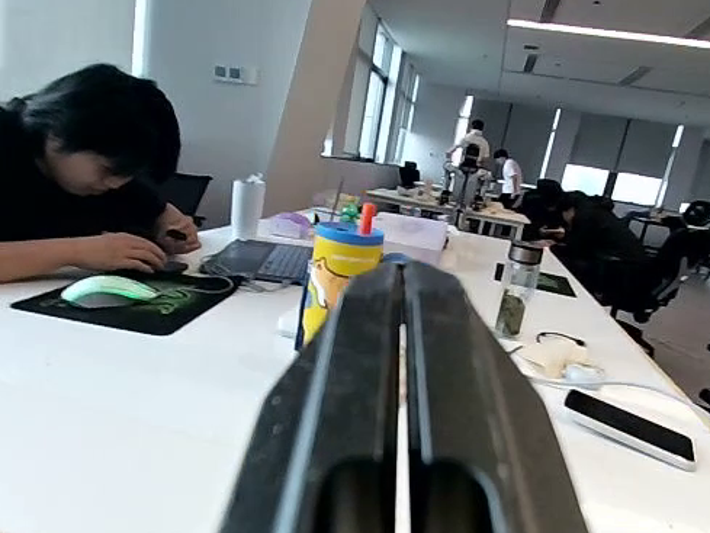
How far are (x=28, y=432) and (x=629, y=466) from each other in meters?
0.614

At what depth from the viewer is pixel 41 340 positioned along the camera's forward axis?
0.592m

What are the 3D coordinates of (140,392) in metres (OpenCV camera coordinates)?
(-0.235, 0.139, 0.507)

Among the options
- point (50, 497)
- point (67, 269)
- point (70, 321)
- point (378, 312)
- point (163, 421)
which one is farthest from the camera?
point (67, 269)

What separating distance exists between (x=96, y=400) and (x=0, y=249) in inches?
16.94

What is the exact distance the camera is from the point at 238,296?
85.5 cm

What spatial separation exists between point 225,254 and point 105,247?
0.961 ft

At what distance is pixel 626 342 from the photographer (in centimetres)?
91.2

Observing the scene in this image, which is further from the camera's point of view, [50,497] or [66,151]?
[66,151]

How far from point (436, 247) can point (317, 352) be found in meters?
1.285

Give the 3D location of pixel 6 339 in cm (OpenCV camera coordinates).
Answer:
(-43.2, 9.0, 58.4)

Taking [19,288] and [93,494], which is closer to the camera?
[93,494]

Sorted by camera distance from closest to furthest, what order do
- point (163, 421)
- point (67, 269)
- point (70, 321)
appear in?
point (163, 421), point (70, 321), point (67, 269)

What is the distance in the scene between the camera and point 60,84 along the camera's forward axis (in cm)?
82.3

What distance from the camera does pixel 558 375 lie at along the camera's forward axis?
2.223ft

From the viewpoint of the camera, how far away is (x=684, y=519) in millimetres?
409

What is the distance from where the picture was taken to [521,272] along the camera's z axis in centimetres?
78.6

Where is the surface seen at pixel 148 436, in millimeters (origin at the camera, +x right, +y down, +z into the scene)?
(-194, 161, 437)

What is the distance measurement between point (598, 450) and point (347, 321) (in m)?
0.566

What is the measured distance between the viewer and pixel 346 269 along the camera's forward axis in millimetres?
506

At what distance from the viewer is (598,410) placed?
57.2cm

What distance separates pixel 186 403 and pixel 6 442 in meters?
0.150

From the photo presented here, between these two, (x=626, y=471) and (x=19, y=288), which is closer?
(x=626, y=471)
